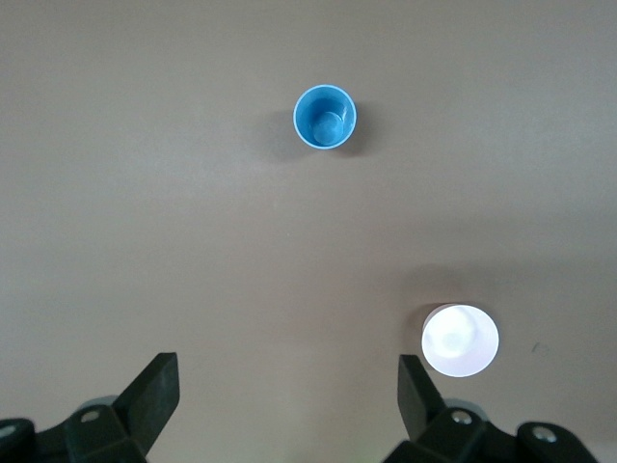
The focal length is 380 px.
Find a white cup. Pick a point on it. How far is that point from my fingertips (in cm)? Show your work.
Where the fingertips would meet: pixel (288, 377), depth ≈ 16.4 cm
White cup: pixel (461, 340), depth ≈ 60.8 cm
Forward = object depth − fingertip depth = 60.8 − 16.4 = 44.4 cm
Right of the fingertips ≈ 25.5 cm
Down from the fingertips ≈ 11.0 cm
Straight-line distance = √(forward² + right² + down²) = √(44.4² + 25.5² + 11.0²) = 52.4 cm
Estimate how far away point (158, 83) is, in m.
0.588
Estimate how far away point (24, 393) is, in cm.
67.8
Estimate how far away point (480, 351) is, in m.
0.603
